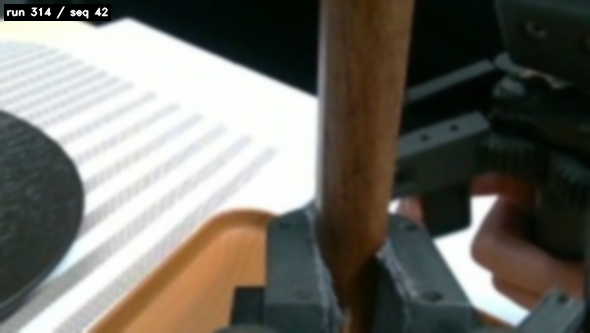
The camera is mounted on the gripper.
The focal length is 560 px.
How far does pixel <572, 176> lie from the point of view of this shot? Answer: 175 millimeters.
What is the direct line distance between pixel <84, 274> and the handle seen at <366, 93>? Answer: 250 millimeters.
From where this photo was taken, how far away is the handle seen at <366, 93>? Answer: 80 millimeters.
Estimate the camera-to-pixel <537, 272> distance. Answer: 211 millimeters.
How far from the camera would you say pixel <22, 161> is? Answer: 330 millimeters.
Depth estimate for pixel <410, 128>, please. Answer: 206 millimeters.
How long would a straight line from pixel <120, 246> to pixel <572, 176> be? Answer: 234 millimeters.
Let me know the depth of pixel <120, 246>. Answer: 312 millimeters.
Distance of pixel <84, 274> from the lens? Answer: 288 millimeters.
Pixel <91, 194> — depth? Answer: 345 millimeters.
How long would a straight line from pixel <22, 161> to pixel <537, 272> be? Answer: 282 millimeters.
